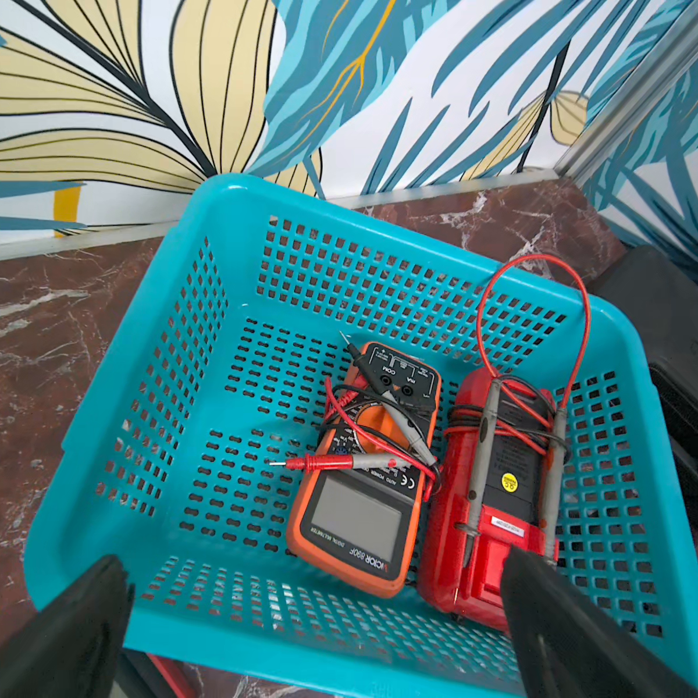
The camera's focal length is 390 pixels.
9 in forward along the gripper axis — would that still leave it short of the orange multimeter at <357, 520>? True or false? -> false
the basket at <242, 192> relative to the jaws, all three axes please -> left 2.1 in, up 2.1 in, forward 9.2 in
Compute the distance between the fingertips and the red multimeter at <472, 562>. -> around 8.1 in
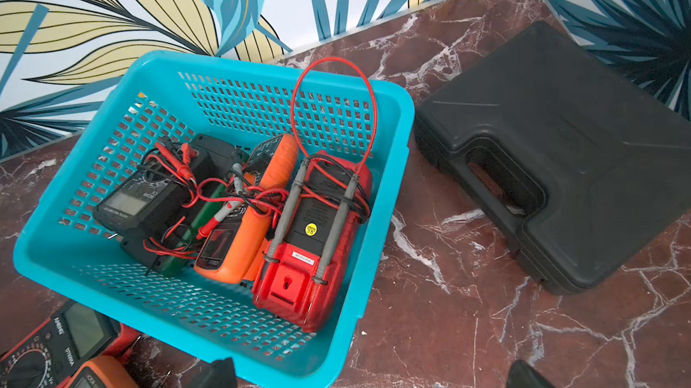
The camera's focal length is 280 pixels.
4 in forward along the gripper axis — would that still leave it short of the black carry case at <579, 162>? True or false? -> true
